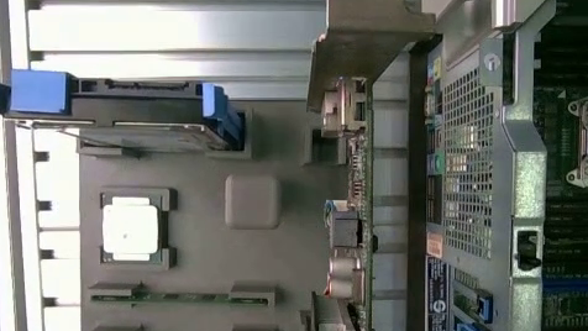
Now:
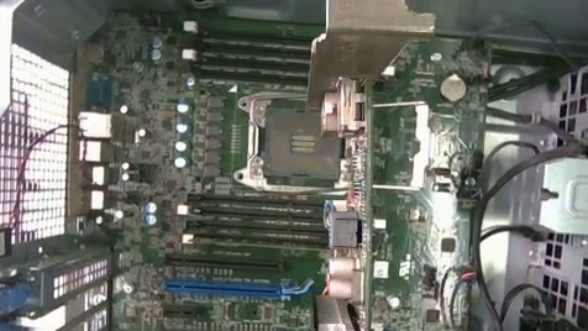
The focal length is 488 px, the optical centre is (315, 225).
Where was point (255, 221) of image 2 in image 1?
[584, 219]
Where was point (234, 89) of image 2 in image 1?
[562, 95]
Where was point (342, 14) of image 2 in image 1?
moved
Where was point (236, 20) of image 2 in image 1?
[563, 28]
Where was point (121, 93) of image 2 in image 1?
hidden
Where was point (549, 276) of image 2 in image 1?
out of view
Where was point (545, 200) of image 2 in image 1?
out of view
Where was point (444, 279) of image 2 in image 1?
out of view
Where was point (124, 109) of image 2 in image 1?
hidden
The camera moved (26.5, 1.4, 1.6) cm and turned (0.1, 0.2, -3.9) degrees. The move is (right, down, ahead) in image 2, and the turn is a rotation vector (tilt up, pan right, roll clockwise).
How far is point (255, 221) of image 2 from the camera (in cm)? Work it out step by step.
Same point in image 1: (584, 219)
Lens distortion: small
Without the rotation = (584, 219) rotated by (-0.1, -0.2, 3.9) degrees = (582, 238)
Disparity in x = 582 - 255 = 327 px
Pixels from centre = 582 - 315 = 267 px
Depth = (focal length * move right - pixels from centre * move ahead) / disparity = (488 * 26.5 - 267 * 1.6) / 327 = (12932 - 427.2) / 327 = 12504.8 / 327 = 38.2 cm
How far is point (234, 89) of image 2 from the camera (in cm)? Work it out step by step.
Same point in image 1: (562, 95)
Lens distortion: small
Without the rotation = (562, 95) rotated by (-0.1, -0.2, 3.9) degrees = (568, 113)
Disparity in x = 568 - 234 = 334 px
Pixels from centre = 568 - 315 = 253 px
Depth = (focal length * move right - pixels from centre * move ahead) / disparity = (488 * 26.5 - 253 * 1.6) / 334 = (12932 - 404.8) / 334 = 12527.2 / 334 = 37.5 cm
